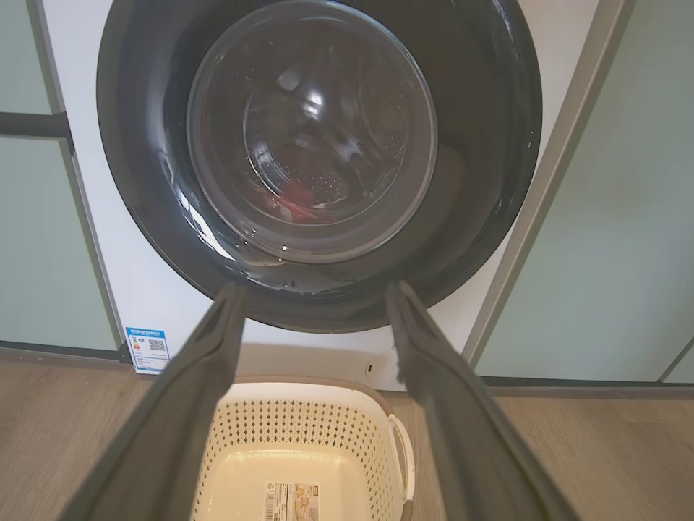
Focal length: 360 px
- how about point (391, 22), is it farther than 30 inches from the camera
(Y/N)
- N
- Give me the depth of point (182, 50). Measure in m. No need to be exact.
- 0.36 metres
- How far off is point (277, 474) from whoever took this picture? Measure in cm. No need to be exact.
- 56 centimetres
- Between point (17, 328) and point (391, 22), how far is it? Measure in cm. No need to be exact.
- 78 centimetres
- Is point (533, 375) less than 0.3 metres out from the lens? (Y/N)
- N
